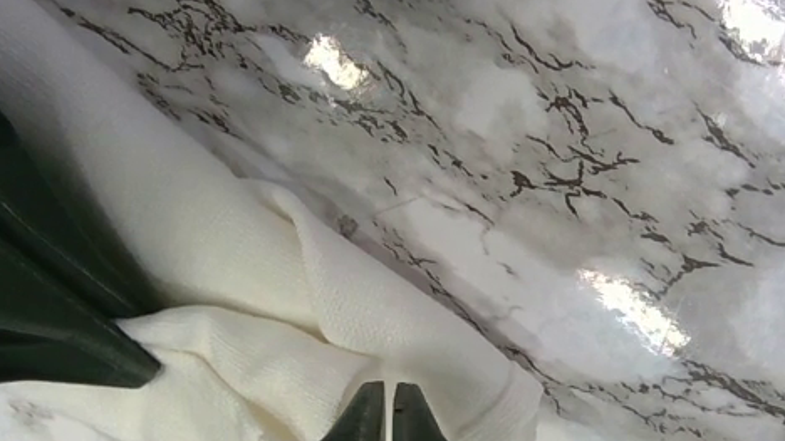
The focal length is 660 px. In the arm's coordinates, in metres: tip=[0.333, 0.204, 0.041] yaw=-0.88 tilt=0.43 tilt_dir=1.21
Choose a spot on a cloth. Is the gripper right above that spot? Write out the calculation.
Cloth: pixel (284, 316)
Spot straight below the gripper: (399, 378)
Gap right in the image ≈ -0.029 m
Gap up in the image ≈ 0.011 m
Image right, in the arm's axes = (cos(yaw), sin(yaw)) = (cos(-0.88), sin(-0.88)) = (0.637, -0.771)
Image up, in the arm's axes = (-sin(yaw), cos(yaw)) = (0.771, 0.637)
Move = gap right · image right + gap up · image up = -0.029 · (0.637, -0.771) + 0.011 · (0.771, 0.637) = (-0.010, 0.029) m
Target = tip + move = (0.333, 0.204) + (-0.010, 0.029) = (0.323, 0.233) m
Length of the move = √((-0.010)² + 0.029²) = 0.031 m
Lined up (within 0.02 m)? 0.031 ≥ 0.02, so no
